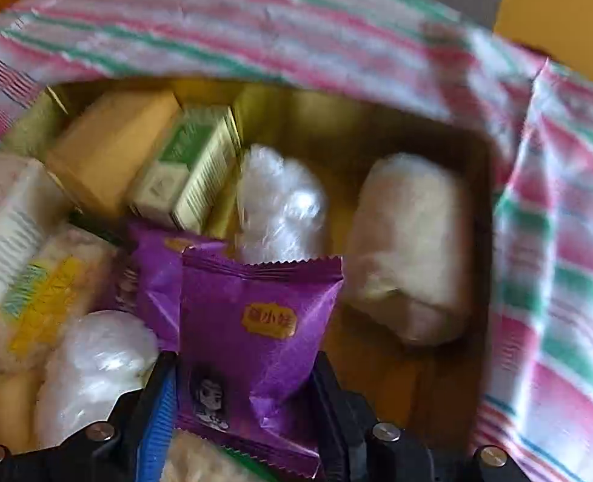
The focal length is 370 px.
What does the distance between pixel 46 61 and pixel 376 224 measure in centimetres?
39.9

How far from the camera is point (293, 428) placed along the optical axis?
9.6cm

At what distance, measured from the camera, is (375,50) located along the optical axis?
27.4 centimetres

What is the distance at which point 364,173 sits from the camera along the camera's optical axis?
8.21 inches

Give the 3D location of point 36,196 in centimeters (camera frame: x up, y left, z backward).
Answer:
(2.7, 14.1, -16.7)

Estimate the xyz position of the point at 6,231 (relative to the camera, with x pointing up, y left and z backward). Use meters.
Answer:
(0.007, 0.150, -0.151)

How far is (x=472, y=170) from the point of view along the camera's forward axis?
162mm

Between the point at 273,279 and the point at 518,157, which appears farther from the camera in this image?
the point at 518,157

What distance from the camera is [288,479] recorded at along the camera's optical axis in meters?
0.138

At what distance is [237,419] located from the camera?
0.316 ft

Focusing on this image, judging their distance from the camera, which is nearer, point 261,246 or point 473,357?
point 473,357

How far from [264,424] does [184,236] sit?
0.102 meters

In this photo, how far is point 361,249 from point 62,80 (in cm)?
32.8

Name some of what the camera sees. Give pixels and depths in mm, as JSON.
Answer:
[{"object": "beige roll", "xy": [414, 244], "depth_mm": 140}, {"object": "purple snack packet", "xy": [250, 335], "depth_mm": 96}, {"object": "gold tray", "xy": [484, 201], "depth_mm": 146}]

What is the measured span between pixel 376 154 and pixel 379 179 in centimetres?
3.3

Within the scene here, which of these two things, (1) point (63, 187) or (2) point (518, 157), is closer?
(1) point (63, 187)

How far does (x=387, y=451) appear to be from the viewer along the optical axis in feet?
0.244

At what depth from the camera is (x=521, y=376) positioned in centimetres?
14.6
